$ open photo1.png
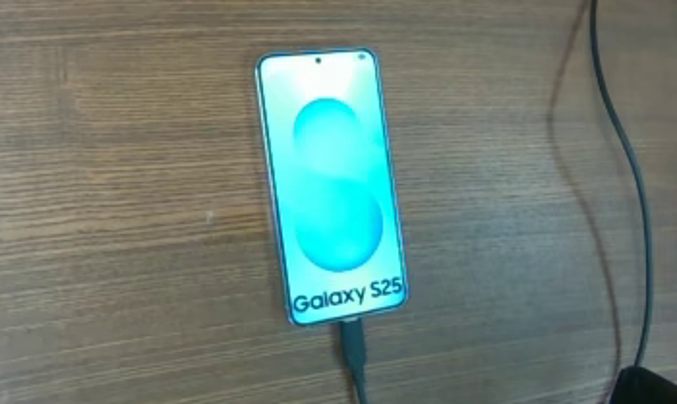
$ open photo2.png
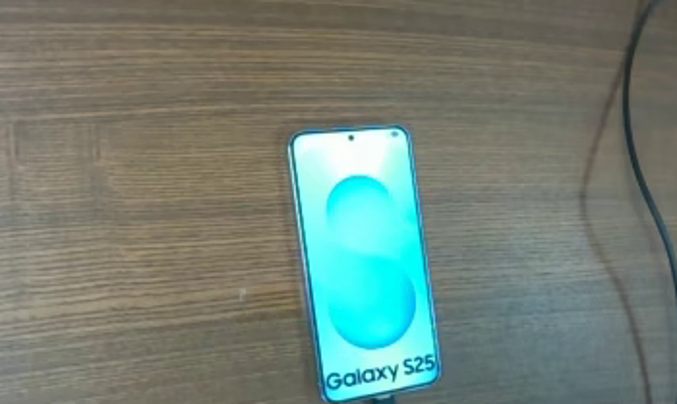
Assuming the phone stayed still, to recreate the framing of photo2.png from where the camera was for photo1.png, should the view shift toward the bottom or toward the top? toward the top
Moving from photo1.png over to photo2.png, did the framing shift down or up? up
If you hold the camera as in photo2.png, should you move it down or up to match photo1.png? down
